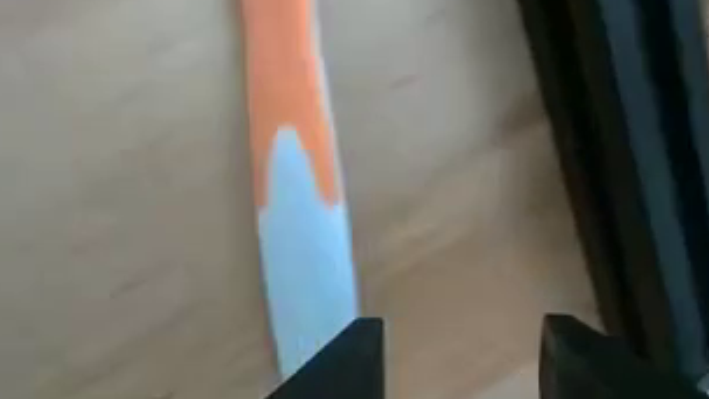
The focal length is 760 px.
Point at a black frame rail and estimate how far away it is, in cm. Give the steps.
Position in the image: (598, 71)
Endpoints: (547, 105), (707, 62)
Size in the image = sqrt((707 - 547)^2 + (105 - 62)^2) = 166 px
Actual size ≈ 2.7 cm
Depth = focal length * actual size / size in the image = 760 * 2.7 / 166 = 12.4 cm
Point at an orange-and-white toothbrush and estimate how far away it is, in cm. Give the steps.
Position in the image: (283, 92)
Endpoints: (246, 96), (327, 87)
Size in the image = sqrt((327 - 246)^2 + (96 - 87)^2) = 81 px
Actual size ≈ 1.2 cm
Depth = focal length * actual size / size in the image = 760 * 1.2 / 81 = 11.3 cm
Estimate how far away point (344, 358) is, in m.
0.090
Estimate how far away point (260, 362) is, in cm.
12.4
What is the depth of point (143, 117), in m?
0.106
